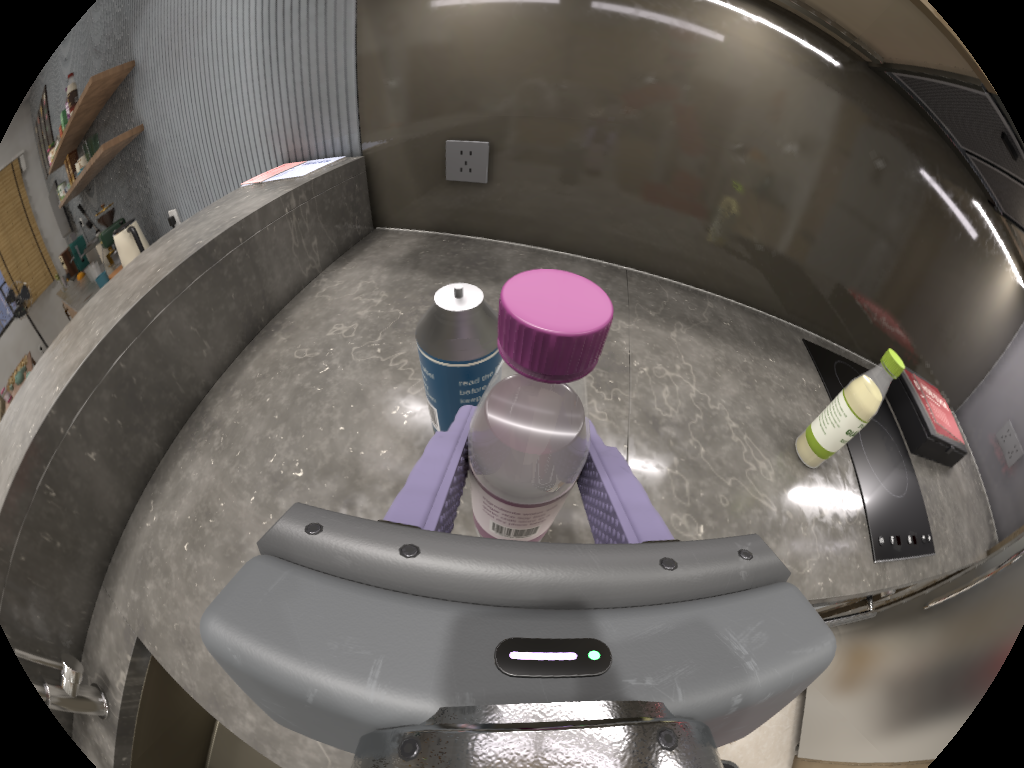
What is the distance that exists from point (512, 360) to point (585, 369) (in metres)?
0.02

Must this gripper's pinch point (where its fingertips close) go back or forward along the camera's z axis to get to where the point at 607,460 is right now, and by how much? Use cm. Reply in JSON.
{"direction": "back", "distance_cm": 6.4}

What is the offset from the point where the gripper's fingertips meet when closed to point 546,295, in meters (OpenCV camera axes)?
(0.003, -0.053, -0.110)

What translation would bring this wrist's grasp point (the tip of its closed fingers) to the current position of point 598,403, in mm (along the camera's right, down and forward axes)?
(101, -3, 210)

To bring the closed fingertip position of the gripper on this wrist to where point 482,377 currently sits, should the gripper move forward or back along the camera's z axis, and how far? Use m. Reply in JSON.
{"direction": "forward", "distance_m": 0.041}

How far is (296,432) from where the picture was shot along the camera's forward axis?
0.35m

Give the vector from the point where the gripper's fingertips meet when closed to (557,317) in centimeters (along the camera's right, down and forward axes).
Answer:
(0.5, -4.5, -11.7)

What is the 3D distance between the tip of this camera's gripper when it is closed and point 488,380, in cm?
6.3

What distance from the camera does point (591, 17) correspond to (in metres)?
0.31

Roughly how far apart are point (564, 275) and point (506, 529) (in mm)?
138

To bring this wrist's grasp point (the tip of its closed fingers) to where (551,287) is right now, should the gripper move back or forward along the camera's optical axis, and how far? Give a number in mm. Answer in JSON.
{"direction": "back", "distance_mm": 107}

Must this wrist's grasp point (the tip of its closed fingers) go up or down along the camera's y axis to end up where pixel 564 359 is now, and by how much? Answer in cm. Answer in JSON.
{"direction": "up", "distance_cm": 3.4}

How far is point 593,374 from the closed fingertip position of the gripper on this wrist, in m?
0.27

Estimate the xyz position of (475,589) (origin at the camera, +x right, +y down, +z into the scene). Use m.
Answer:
(-0.007, 0.039, 0.057)

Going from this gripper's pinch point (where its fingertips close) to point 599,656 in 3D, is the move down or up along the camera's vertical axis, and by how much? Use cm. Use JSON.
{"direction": "down", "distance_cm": 1.6}

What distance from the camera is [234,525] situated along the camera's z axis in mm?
263

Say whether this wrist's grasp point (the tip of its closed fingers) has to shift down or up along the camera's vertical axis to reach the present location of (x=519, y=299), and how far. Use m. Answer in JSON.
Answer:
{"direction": "up", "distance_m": 0.051}

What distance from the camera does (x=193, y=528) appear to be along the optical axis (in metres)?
0.25

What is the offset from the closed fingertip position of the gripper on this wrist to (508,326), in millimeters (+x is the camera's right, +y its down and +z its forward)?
(-8, -44, -112)

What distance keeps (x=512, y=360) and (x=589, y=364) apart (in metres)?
0.02
